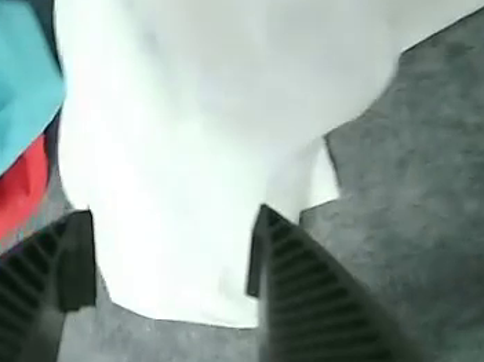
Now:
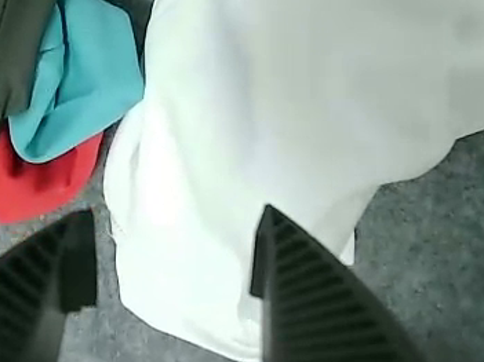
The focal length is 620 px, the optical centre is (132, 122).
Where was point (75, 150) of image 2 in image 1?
[22, 159]
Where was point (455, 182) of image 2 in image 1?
[427, 82]
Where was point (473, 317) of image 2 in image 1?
[480, 216]
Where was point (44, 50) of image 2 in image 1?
out of view
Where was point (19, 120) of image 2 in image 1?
out of view
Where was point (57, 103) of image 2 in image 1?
out of view
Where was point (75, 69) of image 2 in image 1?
out of view
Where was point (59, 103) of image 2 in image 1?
out of view
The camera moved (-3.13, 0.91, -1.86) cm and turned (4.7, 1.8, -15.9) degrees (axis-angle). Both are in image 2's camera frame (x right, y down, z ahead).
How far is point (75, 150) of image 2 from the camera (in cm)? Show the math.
Match in image 1: (22, 159)
Lens distortion: small
With the camera's turn undone = (22, 159) rotated by (-4.7, -1.8, 15.9) degrees = (-12, 175)
Disparity in x = -12 - 75 = -87 px
Pixels from centre = -12 - 132 = -144 px
Depth = (focal length × move right - pixels from centre × move ahead) / disparity = (620 × (-3.13) - (-144) × (-1.86)) / (-87) = (-1940.6 - 267.84) / (-87) = -2208.44 / (-87) = 25.4 cm
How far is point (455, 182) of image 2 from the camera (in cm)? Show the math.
Match in image 1: (427, 82)
Lens distortion: small
With the camera's turn undone = (427, 82) rotated by (-4.7, -1.8, 15.9) degrees = (397, 211)
Disparity in x = 397 - 455 = -58 px
Pixels from centre = 397 - 132 = 265 px
Depth = (focal length × move right - pixels from centre × move ahead) / disparity = (620 × (-3.13) - 265 × (-1.86)) / (-58) = (-1940.6 - (-492.9)) / (-58) = -1447.7 / (-58) = 25.0 cm
